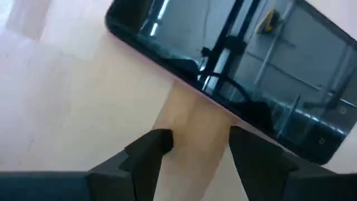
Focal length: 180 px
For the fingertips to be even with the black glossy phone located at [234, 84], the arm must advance 10 mm.
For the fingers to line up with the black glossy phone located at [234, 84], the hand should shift 23 mm to the right.
